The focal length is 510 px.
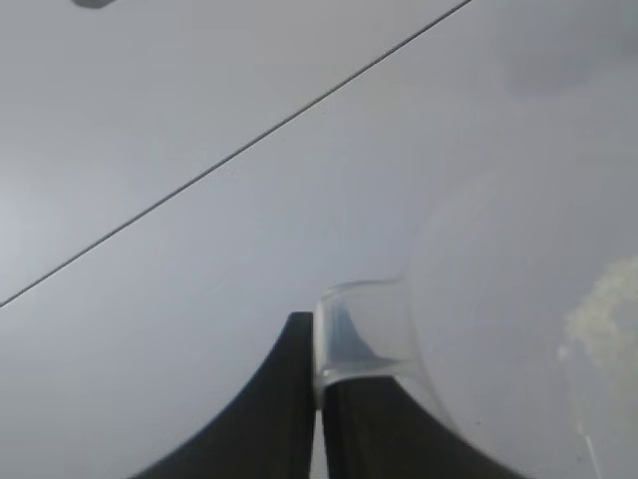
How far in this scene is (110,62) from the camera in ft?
1.343

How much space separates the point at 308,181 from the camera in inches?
14.61

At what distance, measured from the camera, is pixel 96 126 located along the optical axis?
15.77 inches

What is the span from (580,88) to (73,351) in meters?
0.403

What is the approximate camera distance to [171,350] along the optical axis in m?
0.362

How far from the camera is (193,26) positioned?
410 millimetres

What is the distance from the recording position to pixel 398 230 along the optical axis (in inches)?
13.94

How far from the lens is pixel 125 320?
0.372 metres

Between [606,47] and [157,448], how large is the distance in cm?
41.3

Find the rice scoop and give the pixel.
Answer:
(364, 334)

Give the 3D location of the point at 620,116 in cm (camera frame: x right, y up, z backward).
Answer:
(19.6, 7.4, -35.0)

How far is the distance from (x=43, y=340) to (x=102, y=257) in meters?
0.072

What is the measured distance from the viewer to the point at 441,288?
13.32 inches

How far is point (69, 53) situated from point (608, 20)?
0.405 m

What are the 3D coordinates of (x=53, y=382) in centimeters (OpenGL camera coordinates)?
(-19.8, -11.2, -37.1)
